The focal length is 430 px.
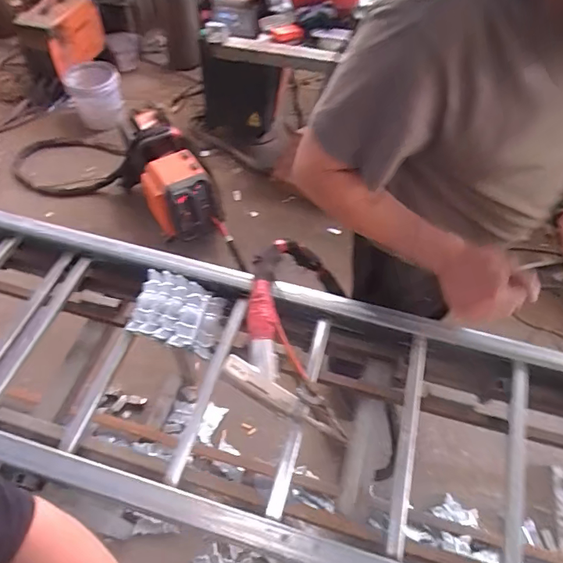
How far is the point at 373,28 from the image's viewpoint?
0.49 metres

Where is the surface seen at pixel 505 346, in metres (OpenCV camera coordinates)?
(0.423, 0.123, 0.820)

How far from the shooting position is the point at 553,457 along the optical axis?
1.55 m

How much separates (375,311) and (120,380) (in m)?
1.19

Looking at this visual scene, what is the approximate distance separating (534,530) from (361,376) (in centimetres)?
105.1

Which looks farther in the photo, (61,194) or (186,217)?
(61,194)

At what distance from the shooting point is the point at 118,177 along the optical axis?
2226mm

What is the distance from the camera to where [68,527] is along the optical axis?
41.7 centimetres

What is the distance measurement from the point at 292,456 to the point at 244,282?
0.34 m

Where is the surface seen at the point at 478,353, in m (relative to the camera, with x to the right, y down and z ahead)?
(0.374, 0.136, 0.820)

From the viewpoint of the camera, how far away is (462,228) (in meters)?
0.76

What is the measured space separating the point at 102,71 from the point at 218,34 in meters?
1.08

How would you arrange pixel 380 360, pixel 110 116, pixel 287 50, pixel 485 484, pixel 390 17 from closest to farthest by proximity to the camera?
pixel 390 17 → pixel 380 360 → pixel 485 484 → pixel 287 50 → pixel 110 116

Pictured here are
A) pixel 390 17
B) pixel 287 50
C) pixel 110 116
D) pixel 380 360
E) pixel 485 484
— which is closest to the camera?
pixel 390 17

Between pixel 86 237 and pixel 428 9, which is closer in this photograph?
pixel 428 9

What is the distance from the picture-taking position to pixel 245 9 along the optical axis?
2.10m

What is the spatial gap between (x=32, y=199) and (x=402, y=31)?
7.863 feet

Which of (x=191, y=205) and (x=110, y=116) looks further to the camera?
(x=110, y=116)

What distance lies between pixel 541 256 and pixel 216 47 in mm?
1902

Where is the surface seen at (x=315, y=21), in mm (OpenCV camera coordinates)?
(152, -1166, 1942)

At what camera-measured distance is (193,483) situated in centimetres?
69.3

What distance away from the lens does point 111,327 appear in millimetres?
887

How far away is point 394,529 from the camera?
0.65 m
